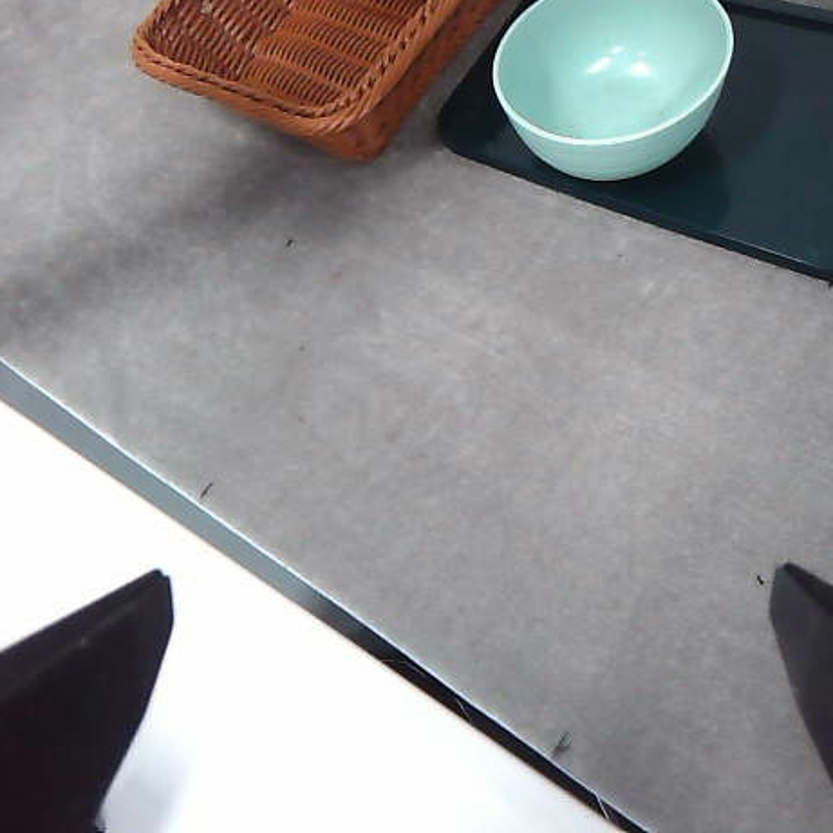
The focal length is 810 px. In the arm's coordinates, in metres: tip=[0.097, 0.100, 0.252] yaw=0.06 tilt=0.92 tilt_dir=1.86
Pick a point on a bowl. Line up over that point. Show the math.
Bowl: pixel (611, 65)
Going straight down, the gripper lands at: (642, 760)
Error right in the picture ≈ 0.021 m (measured parallel to the ground, though from here the point appears left of the landing spot)
Error up in the picture ≈ 0.360 m
Picture right, in the arm's axes = (cos(yaw), sin(yaw)) = (cos(0.06), sin(0.06)) = (0.998, 0.060)
Picture up, in the arm's axes = (-sin(yaw), cos(yaw)) = (-0.060, 0.998)
Move = error right × picture right + error up × picture up = 0.021 × (0.998, 0.060) + 0.360 × (-0.060, 0.998) = (-0.001, 0.361) m
New position = tip + move = (0.097, 0.100) + (-0.001, 0.361) = (0.096, 0.461) m
Length of the move = √((-0.001)² + 0.361²) = 0.361 m
Lined up before moving (within 0.02 m)? 0.361 ≥ 0.02, so no
